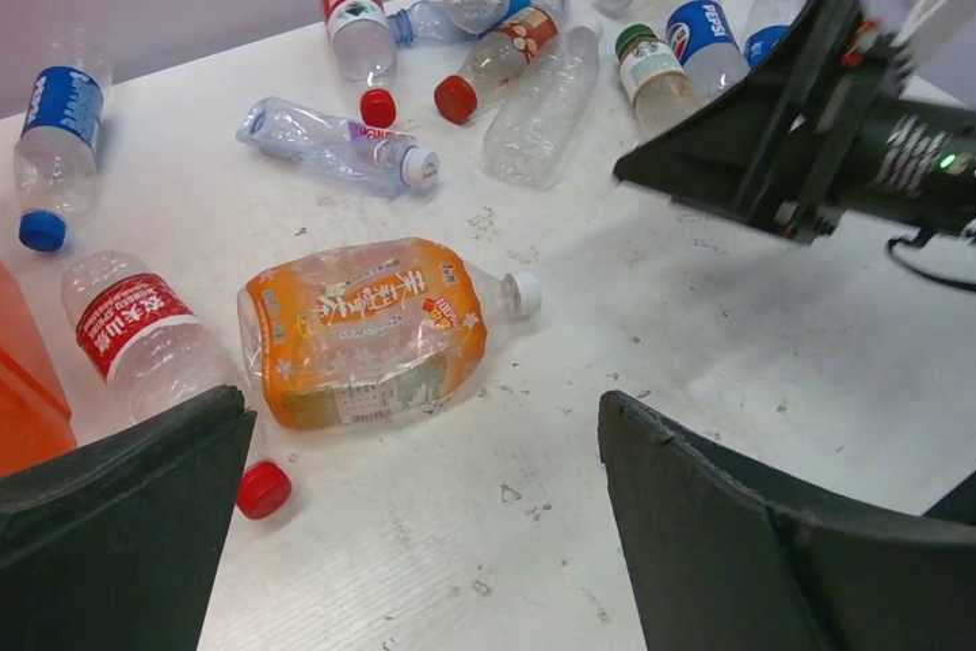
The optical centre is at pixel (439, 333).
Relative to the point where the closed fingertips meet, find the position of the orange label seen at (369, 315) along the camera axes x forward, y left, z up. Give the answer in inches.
(8.7, 1.5, 1.1)
